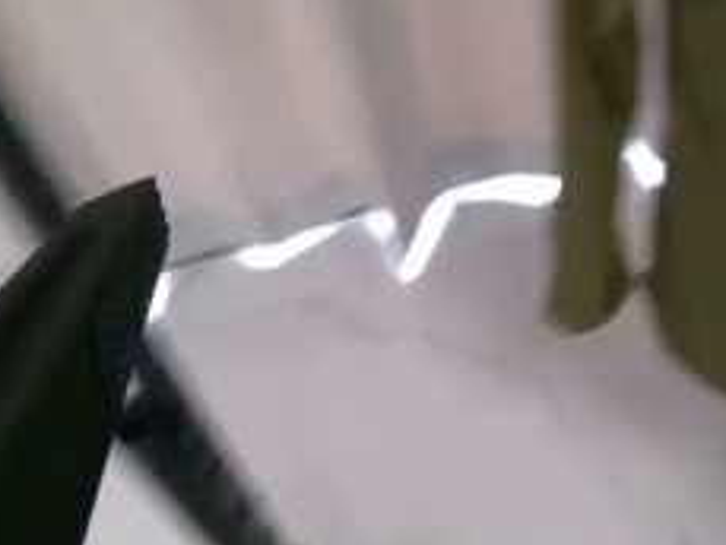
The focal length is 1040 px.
**Question:** What depth would a depth sensor at the camera report for point column 324, row 286? [meters] Leave out the unit.
**Answer:** 1.41

**Question:** Would you say point column 134, row 11 lies more than 2.6 metres from where the camera is? Reply YES or NO.
**Answer:** NO.

**Question:** I'm wondering how far point column 324, row 286 is from point column 581, row 527. [meters] Leave out the unit.
**Answer:** 0.48

**Question:** I need to know if point column 242, row 533 is closer than 1.1 metres to the camera. Reply YES or NO.
**Answer:** YES.

